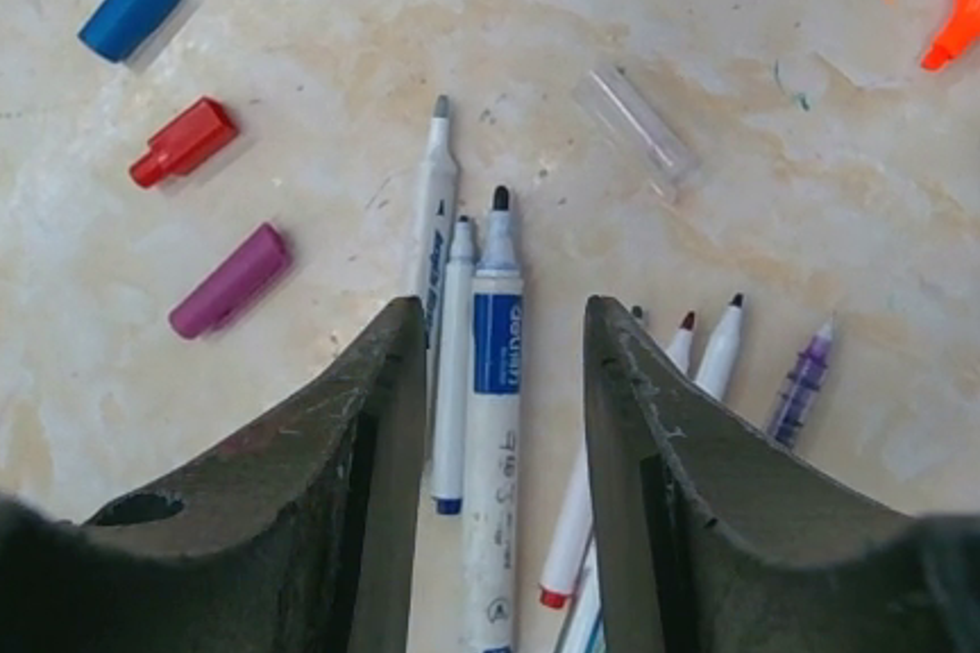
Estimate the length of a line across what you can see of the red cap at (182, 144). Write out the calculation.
True size ≈ 3.6 cm
Endpoints: (134, 181), (225, 113)
Size in the image = √((225 - 134)² + (181 - 113)²) = 114 px
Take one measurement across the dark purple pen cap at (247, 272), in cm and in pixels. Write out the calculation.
True size ≈ 4.3 cm
Endpoints: (181, 336), (283, 238)
Size in the image = √((283 - 181)² + (336 - 238)²) = 141 px
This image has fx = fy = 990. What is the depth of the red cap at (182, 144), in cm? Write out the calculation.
Distance = focal length · true size / size in the image = 990 · 3.6 / 114 = 31.3 cm
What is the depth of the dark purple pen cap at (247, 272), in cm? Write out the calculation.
Distance = focal length · true size / size in the image = 990 · 4.3 / 141 = 30.2 cm
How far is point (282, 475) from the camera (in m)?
0.083
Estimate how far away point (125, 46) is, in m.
0.310
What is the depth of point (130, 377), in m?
0.305
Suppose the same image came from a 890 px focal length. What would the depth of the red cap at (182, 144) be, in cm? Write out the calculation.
Distance = focal length · true size / size in the image = 890 · 3.6 / 114 = 28.1 cm
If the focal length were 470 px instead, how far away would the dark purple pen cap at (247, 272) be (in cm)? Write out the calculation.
Distance = focal length · true size / size in the image = 470 · 4.3 / 141 = 14.3 cm
